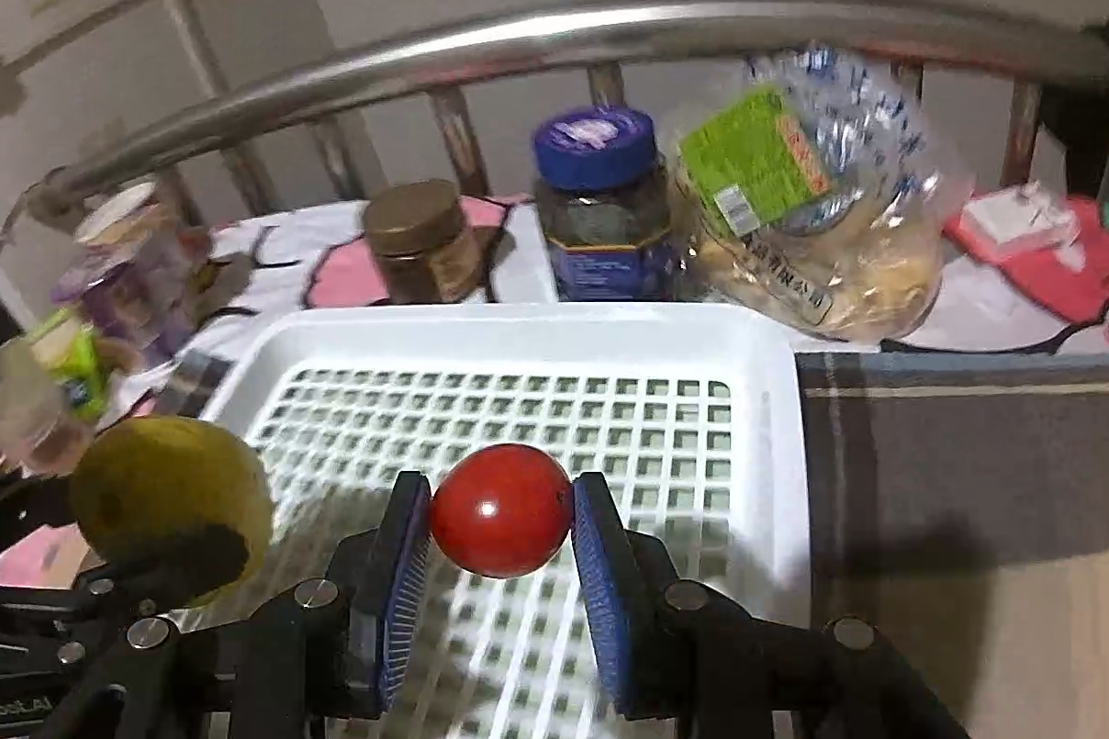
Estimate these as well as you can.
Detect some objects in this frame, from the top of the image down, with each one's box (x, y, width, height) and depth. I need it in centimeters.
- clear plastic food bag: [663, 47, 311, 295]; 24.3 cm
- jar with blue lid: [533, 106, 142, 195]; 25.9 cm
- jar with brown lid: [363, 179, 118, 125]; 35.3 cm
- purple package: [51, 236, 144, 130]; 38.7 cm

